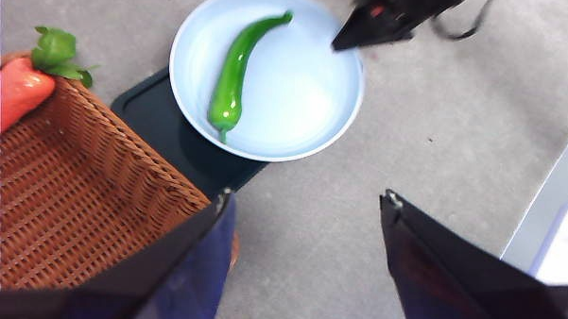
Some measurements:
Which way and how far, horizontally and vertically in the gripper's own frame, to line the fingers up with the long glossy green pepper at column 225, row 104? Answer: left 84 millimetres, down 65 millimetres
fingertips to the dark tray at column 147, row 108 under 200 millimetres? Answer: no
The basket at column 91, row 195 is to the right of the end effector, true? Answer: no
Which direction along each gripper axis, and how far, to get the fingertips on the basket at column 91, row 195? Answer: left 197 millimetres, down 130 millimetres, forward 226 millimetres
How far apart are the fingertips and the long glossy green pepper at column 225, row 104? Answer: approximately 309 millimetres
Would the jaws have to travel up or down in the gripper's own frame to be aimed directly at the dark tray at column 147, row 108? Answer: down
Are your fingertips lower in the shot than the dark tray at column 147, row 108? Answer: yes
